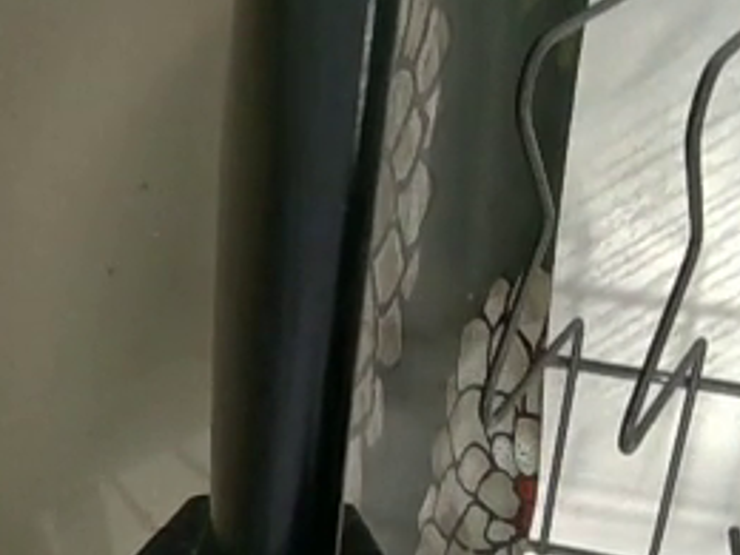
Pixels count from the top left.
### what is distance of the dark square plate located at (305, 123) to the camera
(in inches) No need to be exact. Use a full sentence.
The distance between the lens and the dark square plate located at (305, 123) is 4 inches.

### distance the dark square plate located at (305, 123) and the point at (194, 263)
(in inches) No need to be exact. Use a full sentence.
Between the dark square plate located at (305, 123) and the point at (194, 263), the distance is 4 inches.

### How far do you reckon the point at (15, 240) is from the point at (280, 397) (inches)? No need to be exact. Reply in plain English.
Straight-line distance, the point at (15, 240) to the point at (280, 397): 3 inches.

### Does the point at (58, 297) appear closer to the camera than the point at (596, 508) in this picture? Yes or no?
yes

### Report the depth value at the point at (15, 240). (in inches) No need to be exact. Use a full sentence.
Seen from the camera, the point at (15, 240) lies at a depth of 7 inches.

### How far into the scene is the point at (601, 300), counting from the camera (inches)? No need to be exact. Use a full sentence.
The camera sees the point at (601, 300) at a depth of 12 inches.

